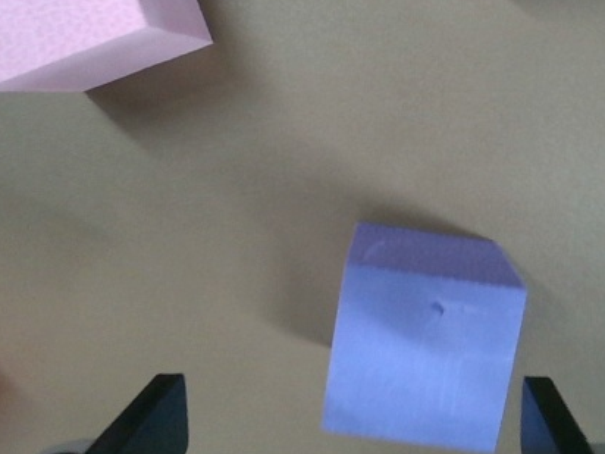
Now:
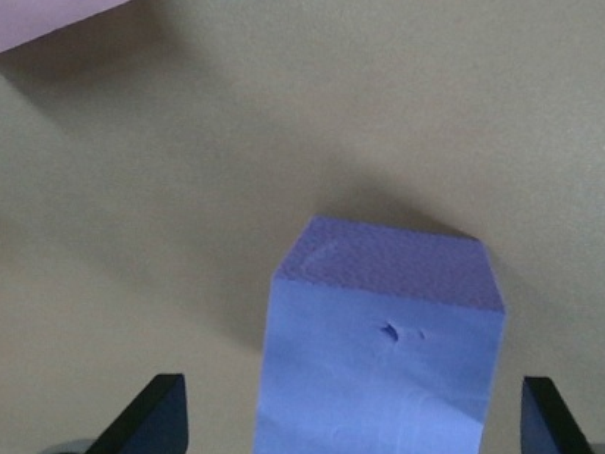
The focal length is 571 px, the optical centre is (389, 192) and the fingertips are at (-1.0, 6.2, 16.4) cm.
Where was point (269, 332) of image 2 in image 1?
[341, 308]
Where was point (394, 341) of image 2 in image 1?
[440, 314]
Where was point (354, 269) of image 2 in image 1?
[405, 260]
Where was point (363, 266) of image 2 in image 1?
[411, 258]
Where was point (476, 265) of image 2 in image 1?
[496, 258]
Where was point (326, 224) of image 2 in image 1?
[370, 228]
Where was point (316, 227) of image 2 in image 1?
[364, 230]
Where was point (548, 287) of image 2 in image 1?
[551, 280]
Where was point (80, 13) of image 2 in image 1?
[169, 56]
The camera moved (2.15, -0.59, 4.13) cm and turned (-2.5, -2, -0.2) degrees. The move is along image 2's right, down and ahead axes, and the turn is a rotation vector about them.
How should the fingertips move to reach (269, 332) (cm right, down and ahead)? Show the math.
In image 1: (341, 308)
Lens distortion: small
With the camera's turn undone = (341, 308) rotated by (2.5, 2, 0.2) degrees = (361, 282)
Shift in x = 361 - 269 = 92 px
Pixels from centre = 361 - 389 = -28 px
Depth = (focal length · move right - pixels from centre · move ahead) / shift = (571 · 2.15 - (-28) · 4.13) / 92 = (1227.65 - (-115.64)) / 92 = 1343.29 / 92 = 14.6 cm
Right of the camera = (x - centre x) · depth / focal length = (269 - 389) · 14.6 / 571 = -3.1 cm
Down from the camera = (y - centre y) · depth / focal length = (332 - 192) · 14.6 / 571 = 3.6 cm
Offset = (right, down, depth) - fingertips = (-3.1, 3.6, 14.6) - (-1.0, 6.2, 16.4) = (-2.1, -2.6, -1.8) cm
Between the fingers? no
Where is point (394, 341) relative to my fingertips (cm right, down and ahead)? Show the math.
In image 1: (440, 314)
Lens distortion: small
With the camera's turn undone = (440, 314) rotated by (2.5, 2, 0.2) degrees = (459, 289)
Shift in x = 459 - 394 = 65 px
Pixels from centre = 459 - 389 = 70 px
Depth = (focal length · move right - pixels from centre · move ahead) / shift = (571 · 2.15 - 70 · 4.13) / 65 = (1227.65 - 289.1) / 65 = 938.55 / 65 = 14.4 cm
Right of the camera = (x - centre x) · depth / focal length = (394 - 389) · 14.4 / 571 = 0.1 cm
Down from the camera = (y - centre y) · depth / focal length = (341 - 192) · 14.4 / 571 = 3.8 cm
Offset = (right, down, depth) - fingertips = (0.1, 3.8, 14.4) - (-1.0, 6.2, 16.4) = (1.1, -2.4, -2.0) cm
Between the fingers? no
